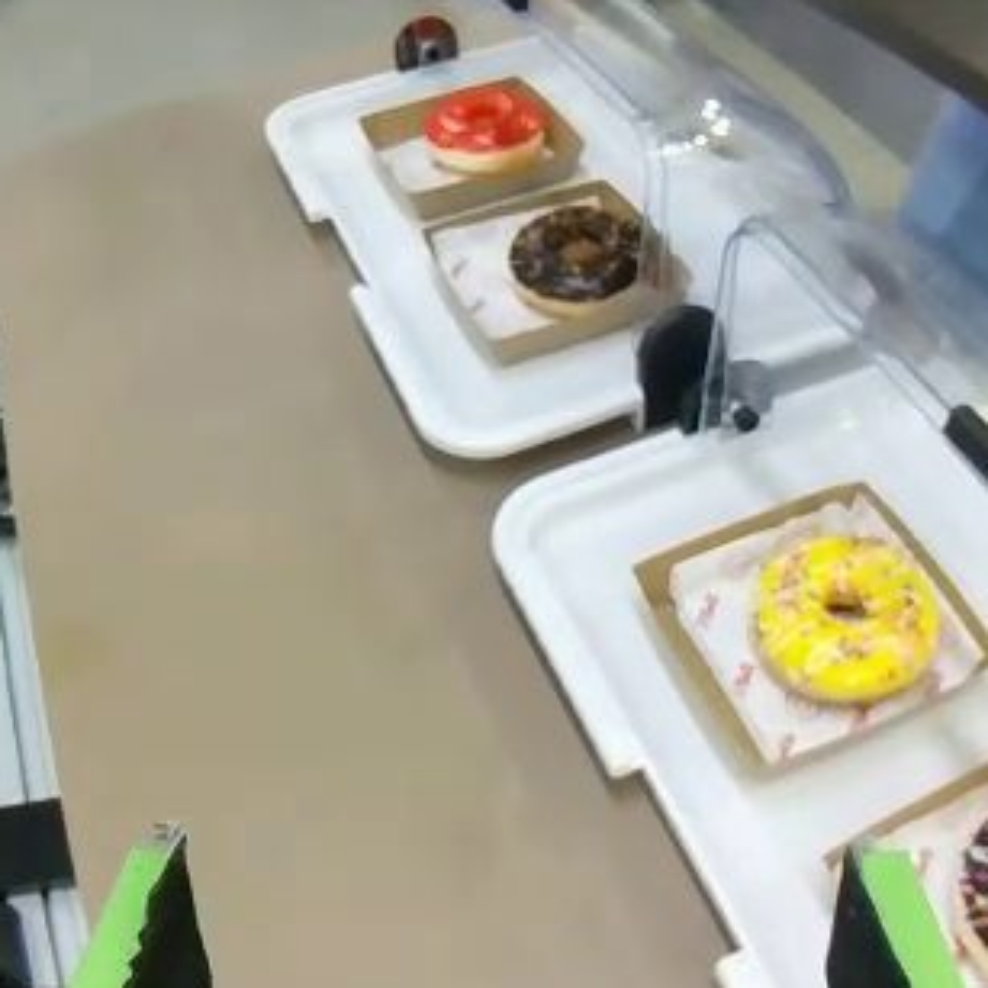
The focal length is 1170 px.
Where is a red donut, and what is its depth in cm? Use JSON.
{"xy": [484, 127], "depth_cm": 85.4}
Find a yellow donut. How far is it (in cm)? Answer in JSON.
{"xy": [848, 616], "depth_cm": 54.7}
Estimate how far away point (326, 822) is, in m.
0.544
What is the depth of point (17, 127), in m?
2.696
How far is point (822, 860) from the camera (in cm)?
49.7
